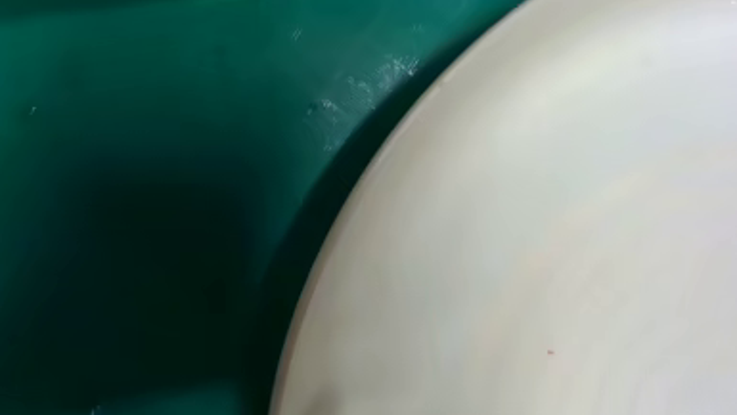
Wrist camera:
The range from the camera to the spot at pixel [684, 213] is 13 cm.
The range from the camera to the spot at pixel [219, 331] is 11 cm.
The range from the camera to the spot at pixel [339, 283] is 11 cm.
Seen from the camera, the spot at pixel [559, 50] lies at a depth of 12 cm.
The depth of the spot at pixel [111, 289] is 11 cm.
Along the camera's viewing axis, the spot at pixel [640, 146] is 12 cm out.
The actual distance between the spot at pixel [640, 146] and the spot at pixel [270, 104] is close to 7 cm.
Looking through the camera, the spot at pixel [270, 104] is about 11 cm away.
